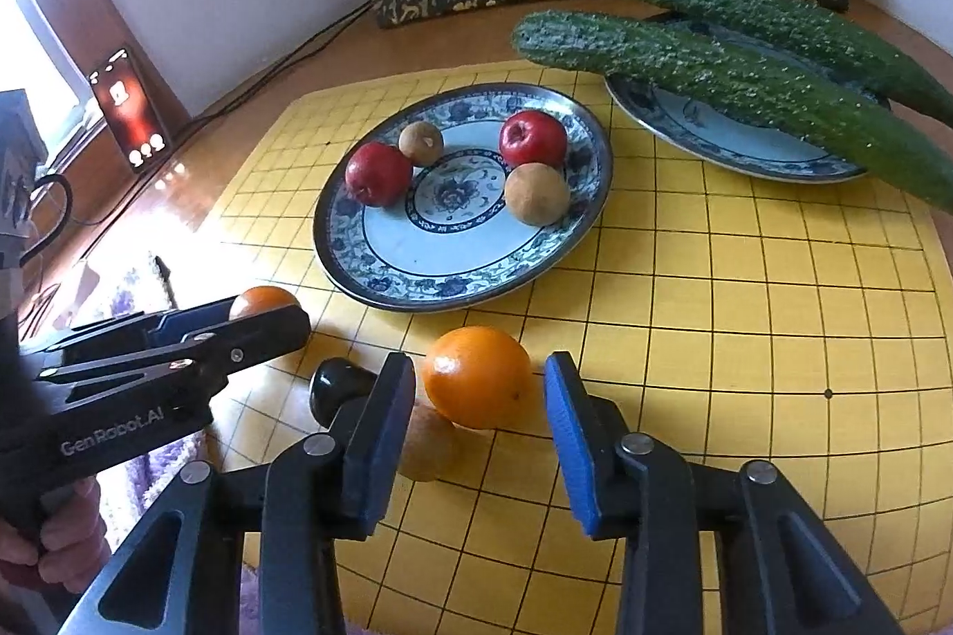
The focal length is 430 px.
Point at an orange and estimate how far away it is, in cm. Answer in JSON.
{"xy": [478, 377], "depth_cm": 12.1}
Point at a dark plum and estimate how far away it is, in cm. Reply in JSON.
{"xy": [336, 386], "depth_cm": 13.8}
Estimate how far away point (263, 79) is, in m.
0.436
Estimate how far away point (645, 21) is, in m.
0.173
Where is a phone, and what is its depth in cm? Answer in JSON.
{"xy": [128, 111], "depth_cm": 37.3}
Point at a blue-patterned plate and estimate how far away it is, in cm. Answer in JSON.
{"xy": [370, 266], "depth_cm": 19.0}
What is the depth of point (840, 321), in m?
0.120
